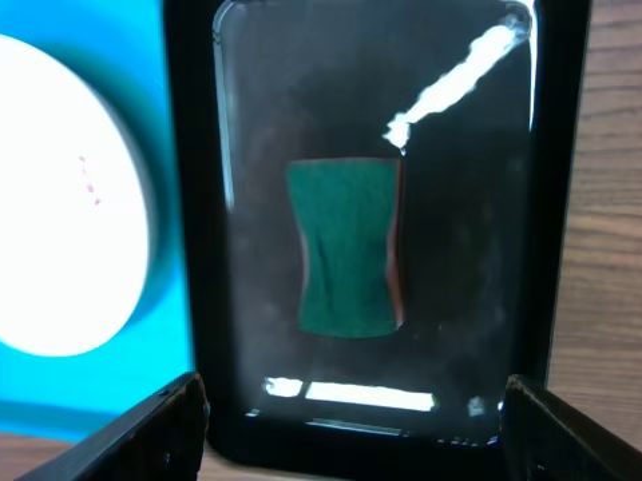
Q1. Please report the distance between the fingertips and the sponge at [345, 247]. No need to be exact.
A1. 6 inches

